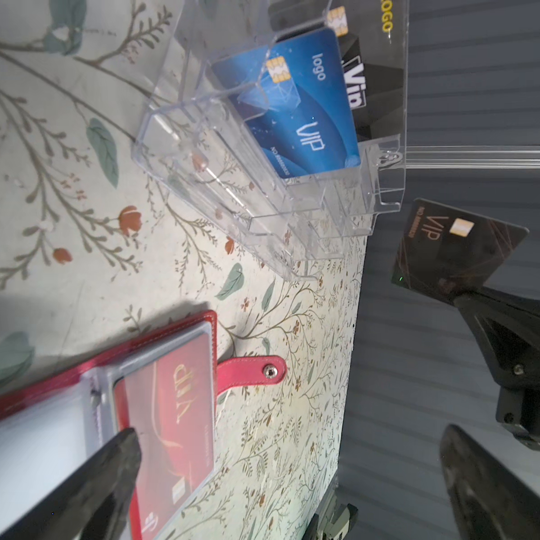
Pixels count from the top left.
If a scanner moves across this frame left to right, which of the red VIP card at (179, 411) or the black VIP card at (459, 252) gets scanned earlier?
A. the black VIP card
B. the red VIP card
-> B
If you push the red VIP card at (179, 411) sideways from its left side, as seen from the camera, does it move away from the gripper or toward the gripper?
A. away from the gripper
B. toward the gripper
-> B
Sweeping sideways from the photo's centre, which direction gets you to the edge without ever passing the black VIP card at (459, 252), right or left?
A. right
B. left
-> B
